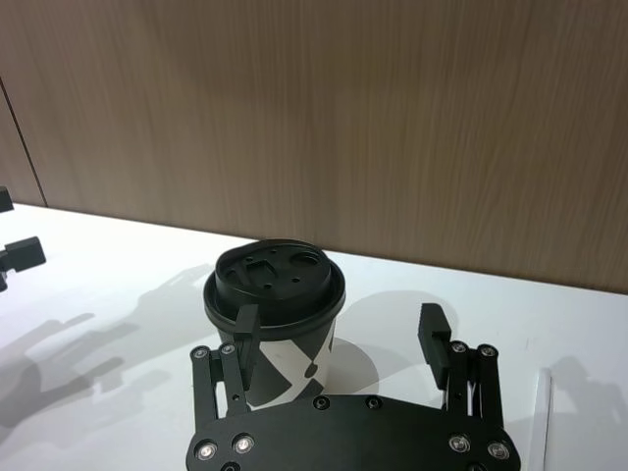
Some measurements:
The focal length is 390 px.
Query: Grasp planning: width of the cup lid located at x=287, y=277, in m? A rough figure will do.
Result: 0.09 m
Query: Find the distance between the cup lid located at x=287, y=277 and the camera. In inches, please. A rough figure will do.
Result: 9 in
